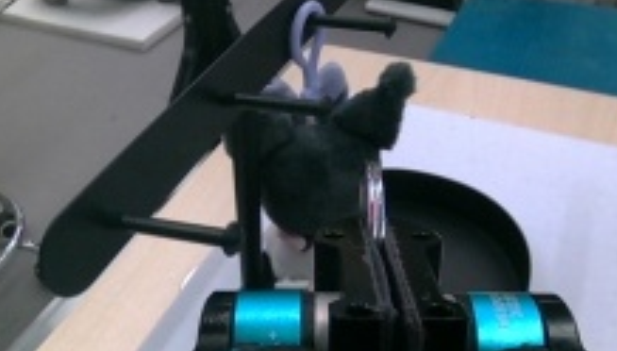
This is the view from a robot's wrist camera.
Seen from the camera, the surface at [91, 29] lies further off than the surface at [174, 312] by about 1.7 meters.
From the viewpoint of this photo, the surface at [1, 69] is 1.9 meters away.
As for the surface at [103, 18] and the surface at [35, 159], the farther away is the surface at [103, 18].
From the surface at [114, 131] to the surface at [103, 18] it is 0.6 meters.
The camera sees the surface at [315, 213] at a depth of 0.3 meters.
